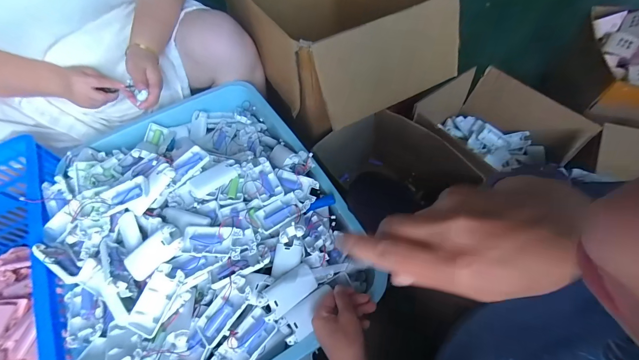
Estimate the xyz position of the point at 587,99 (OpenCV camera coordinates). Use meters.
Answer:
(1.184, -0.354, 1.248)

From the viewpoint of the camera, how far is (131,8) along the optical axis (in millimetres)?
650

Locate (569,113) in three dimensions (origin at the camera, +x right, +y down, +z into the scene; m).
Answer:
(0.672, -0.178, 0.758)

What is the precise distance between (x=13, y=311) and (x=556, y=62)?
197.4 centimetres

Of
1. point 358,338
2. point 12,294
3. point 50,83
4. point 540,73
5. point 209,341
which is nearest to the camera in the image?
point 358,338

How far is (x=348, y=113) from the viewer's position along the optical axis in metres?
0.672

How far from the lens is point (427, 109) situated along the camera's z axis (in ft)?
3.019

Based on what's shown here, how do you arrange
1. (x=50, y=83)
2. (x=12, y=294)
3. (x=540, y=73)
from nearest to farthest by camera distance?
(x=50, y=83)
(x=12, y=294)
(x=540, y=73)

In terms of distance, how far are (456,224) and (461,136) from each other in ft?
2.781

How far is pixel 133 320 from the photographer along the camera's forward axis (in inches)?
15.58

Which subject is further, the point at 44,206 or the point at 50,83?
the point at 50,83

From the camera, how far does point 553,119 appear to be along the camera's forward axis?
79.1 cm

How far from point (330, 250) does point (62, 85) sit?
668 mm

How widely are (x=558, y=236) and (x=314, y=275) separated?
35.2 cm

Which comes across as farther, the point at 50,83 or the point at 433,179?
the point at 433,179

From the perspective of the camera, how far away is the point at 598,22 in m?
0.962

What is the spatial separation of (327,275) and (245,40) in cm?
59.4

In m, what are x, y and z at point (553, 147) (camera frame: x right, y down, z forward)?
(0.677, -0.095, 0.816)

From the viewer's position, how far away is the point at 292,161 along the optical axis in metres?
0.538

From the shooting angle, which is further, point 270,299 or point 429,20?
point 429,20

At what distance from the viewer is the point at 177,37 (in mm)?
649

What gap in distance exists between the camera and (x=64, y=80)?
0.603 m

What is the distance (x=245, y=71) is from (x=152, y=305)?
0.575 m
